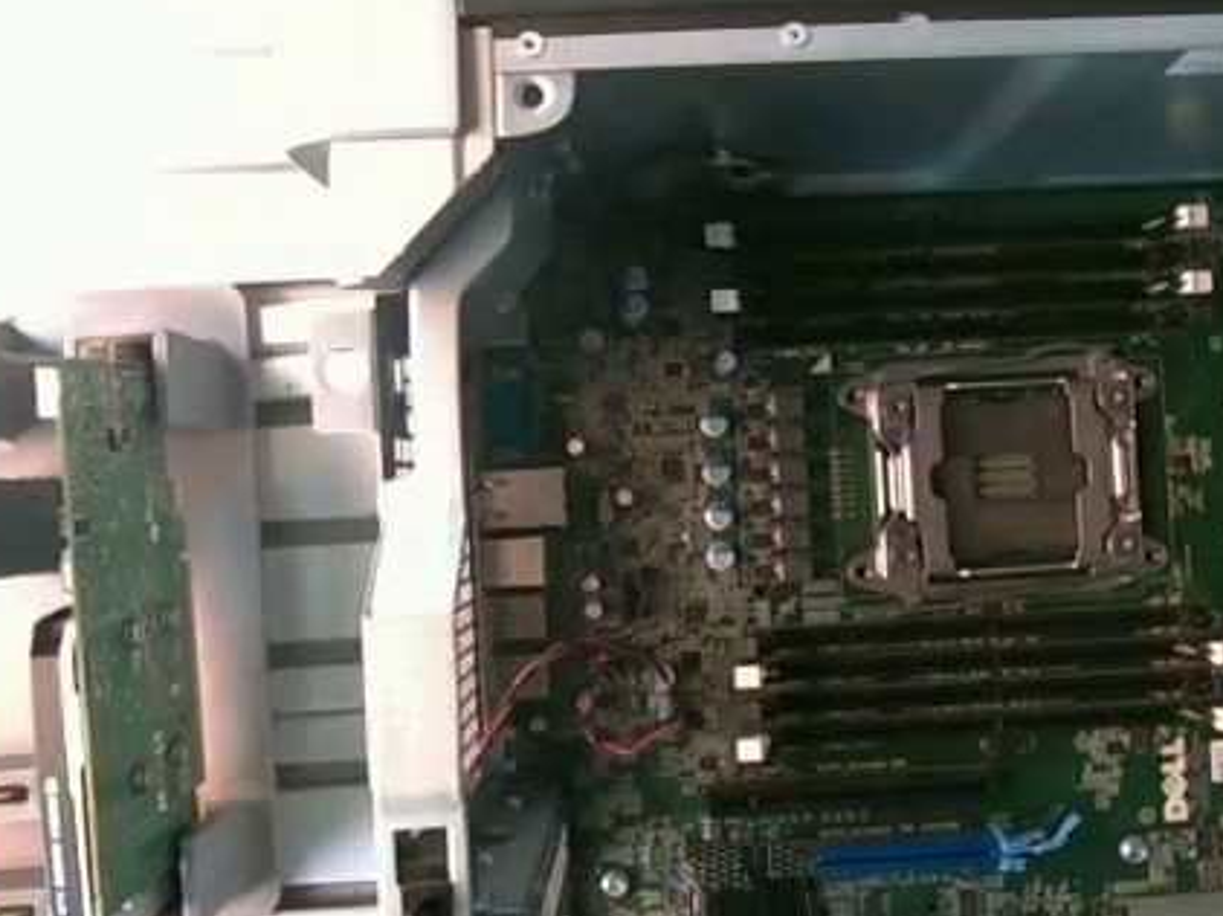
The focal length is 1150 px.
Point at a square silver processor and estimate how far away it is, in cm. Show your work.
Pixel: (1007, 459)
Edges: (876, 486), (1136, 468)
Span in the image = √((1136 − 876)² + (486 − 468)²) = 261 px
True span ≈ 8.4 cm
Distance = focal length × true span ÷ span in the image = 1150 × 8.4 ÷ 261 = 37.0 cm
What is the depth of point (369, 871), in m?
0.374
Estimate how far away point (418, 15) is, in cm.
21.3
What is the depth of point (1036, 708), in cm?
36.1
